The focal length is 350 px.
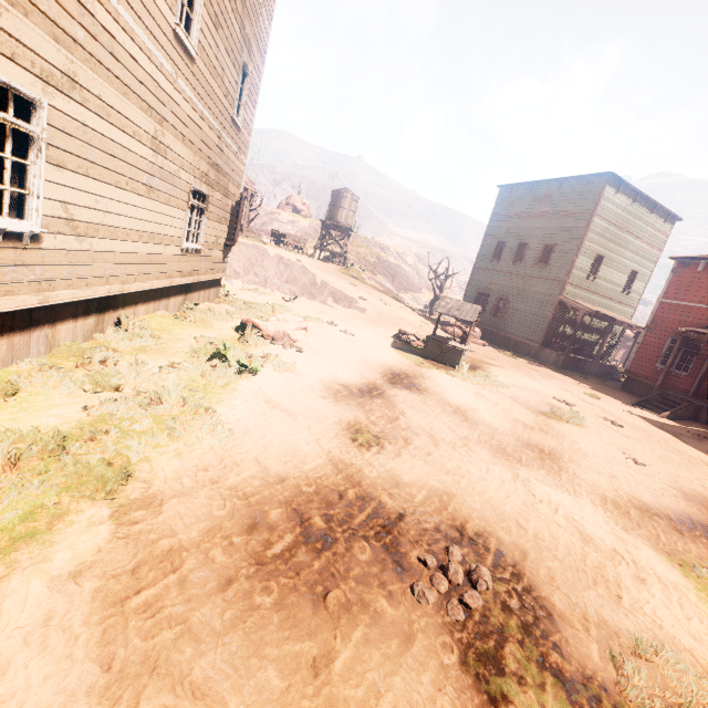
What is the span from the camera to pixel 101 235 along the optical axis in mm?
5758

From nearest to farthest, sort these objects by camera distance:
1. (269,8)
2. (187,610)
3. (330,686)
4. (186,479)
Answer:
1. (330,686)
2. (187,610)
3. (186,479)
4. (269,8)

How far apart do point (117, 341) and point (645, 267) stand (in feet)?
98.0

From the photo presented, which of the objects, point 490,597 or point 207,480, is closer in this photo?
point 490,597

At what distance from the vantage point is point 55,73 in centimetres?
423

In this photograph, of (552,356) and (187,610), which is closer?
(187,610)

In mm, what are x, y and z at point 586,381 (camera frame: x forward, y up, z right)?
(18750, -1436, 12334)

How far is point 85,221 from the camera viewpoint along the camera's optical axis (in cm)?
533

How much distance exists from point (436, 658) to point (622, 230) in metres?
26.6

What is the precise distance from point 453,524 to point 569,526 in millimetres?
1853

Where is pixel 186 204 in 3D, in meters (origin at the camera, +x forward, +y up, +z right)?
(8.66, 3.67, -4.10)

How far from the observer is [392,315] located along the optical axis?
2073cm

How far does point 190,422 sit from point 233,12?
1015 cm

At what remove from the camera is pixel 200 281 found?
37.2 feet

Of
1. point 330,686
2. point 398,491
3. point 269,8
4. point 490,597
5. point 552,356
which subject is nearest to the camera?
point 330,686

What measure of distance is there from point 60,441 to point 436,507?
4175mm

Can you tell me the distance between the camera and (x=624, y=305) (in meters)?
24.1

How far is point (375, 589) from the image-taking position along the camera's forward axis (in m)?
2.95

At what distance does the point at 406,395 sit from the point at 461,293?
58.6 metres

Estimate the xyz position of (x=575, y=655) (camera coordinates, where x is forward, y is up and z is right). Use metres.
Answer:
(2.86, -2.43, 1.79)

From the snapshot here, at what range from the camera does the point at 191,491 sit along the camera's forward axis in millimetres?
3459

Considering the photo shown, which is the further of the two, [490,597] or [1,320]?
[1,320]

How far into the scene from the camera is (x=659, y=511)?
5.66 meters
